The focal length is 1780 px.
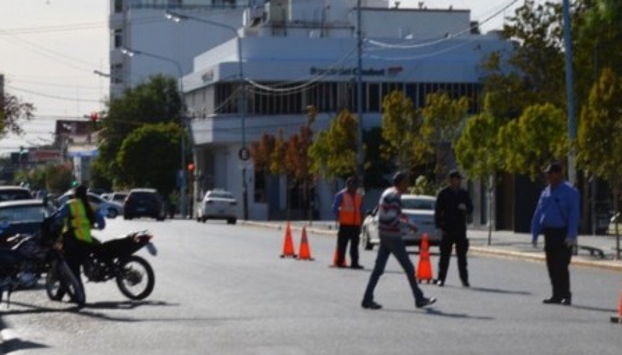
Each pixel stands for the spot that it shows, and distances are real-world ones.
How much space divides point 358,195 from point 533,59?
32.1 metres

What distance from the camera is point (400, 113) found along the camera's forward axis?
231 ft

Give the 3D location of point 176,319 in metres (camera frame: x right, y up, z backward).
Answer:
(-1.68, -1.77, -22.20)

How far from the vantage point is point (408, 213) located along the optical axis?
45307mm

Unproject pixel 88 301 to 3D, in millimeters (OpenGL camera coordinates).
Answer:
(-3245, -1805, -25943)

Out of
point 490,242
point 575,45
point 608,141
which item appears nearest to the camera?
point 608,141

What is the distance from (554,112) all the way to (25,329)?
36.7 m

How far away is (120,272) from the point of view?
25.8 meters

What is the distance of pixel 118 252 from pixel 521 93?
39.5 meters

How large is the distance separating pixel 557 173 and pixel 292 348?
22.8 ft

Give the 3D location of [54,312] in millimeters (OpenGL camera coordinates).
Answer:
(-3433, -1810, -23865)

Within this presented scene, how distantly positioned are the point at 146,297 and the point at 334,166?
52.8 meters

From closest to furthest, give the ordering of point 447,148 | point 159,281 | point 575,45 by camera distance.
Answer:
point 159,281, point 575,45, point 447,148

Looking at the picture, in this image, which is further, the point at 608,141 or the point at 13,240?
the point at 608,141

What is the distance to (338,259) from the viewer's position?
34920mm

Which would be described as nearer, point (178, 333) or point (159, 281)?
point (178, 333)

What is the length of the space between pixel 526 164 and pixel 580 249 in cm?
1315

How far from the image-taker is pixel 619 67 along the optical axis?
199 feet

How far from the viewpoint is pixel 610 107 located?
41.5 meters

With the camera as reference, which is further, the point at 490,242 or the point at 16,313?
the point at 490,242

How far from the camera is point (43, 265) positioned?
2512 centimetres

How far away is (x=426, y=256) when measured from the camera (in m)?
29.8

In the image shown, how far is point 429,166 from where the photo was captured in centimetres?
7696
